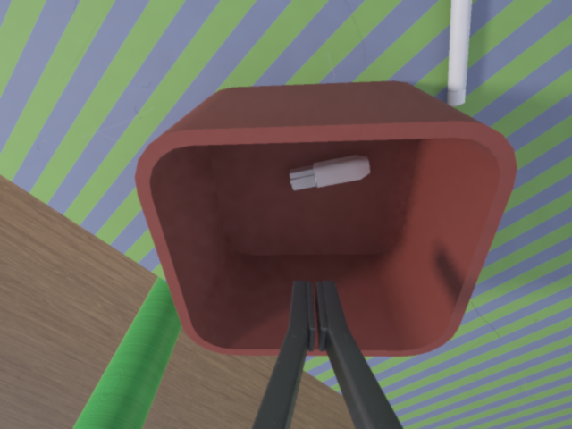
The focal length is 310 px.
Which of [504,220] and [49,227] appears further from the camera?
[49,227]

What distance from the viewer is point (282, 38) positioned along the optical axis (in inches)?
6.30

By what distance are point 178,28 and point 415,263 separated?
190mm

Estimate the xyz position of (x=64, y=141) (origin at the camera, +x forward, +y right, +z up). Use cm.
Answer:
(19.5, -14.1, 4.6)

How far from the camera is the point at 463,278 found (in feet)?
0.442

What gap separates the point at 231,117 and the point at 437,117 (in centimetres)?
7.2

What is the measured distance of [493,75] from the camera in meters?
0.165

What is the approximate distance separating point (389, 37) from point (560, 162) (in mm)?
135

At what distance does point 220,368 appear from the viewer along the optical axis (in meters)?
1.952

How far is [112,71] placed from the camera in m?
0.171

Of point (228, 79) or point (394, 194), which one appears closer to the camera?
point (228, 79)

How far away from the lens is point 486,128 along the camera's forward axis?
0.325 ft

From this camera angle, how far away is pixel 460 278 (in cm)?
13.7

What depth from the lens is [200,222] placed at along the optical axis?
17.3cm

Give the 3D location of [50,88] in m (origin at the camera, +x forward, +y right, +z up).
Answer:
(0.178, -0.137, 0.073)

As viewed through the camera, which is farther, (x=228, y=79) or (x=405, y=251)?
(x=405, y=251)

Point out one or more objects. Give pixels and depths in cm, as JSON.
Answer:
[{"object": "plug", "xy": [330, 172], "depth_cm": 18.1}, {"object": "bin", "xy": [344, 233], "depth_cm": 22.0}, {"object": "pen", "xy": [458, 51], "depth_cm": 15.3}]

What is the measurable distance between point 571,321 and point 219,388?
2226 mm
